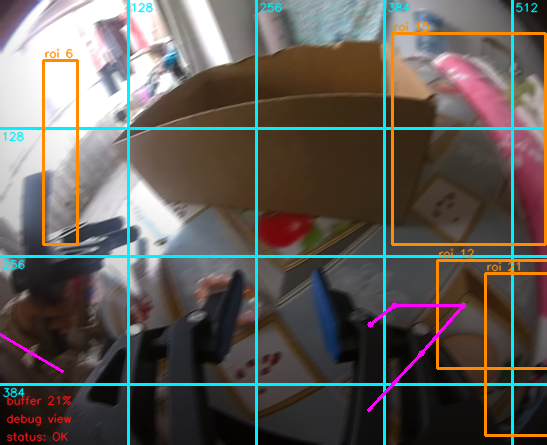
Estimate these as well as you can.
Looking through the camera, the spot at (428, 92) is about 2.7 in away.
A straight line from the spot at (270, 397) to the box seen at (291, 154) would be 6.6 in long.
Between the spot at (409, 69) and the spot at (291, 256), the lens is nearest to the spot at (409, 69).
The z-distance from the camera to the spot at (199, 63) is 52.2 in.
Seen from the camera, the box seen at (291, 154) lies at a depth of 5.1 in.
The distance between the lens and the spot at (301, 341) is 5.2 in.
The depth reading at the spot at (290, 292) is 6.1 in.
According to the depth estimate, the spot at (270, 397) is 4.4 in from the camera.
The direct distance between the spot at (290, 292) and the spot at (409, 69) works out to 7.4 in.
